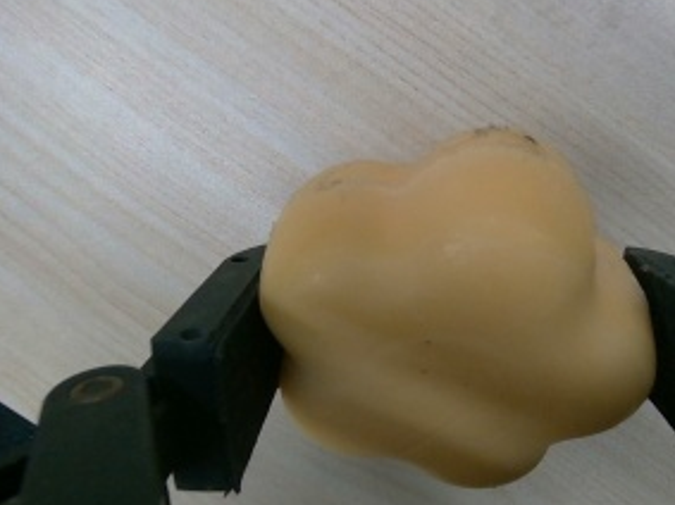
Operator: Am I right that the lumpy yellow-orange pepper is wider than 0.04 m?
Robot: yes
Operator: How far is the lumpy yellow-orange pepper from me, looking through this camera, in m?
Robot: about 0.069 m
